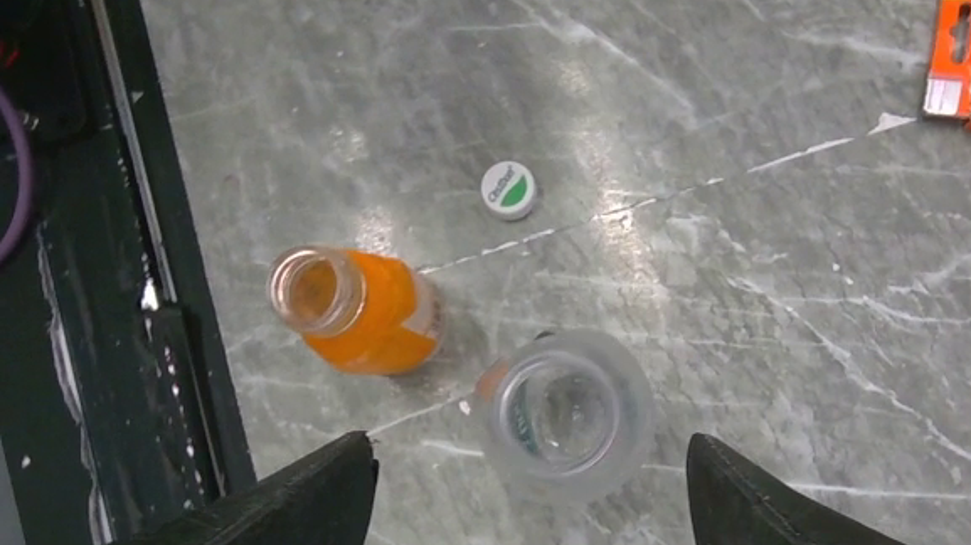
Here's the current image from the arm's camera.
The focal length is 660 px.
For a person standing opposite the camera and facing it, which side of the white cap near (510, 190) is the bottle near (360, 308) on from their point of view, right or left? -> right
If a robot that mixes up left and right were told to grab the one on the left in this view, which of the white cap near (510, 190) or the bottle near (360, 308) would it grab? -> the white cap
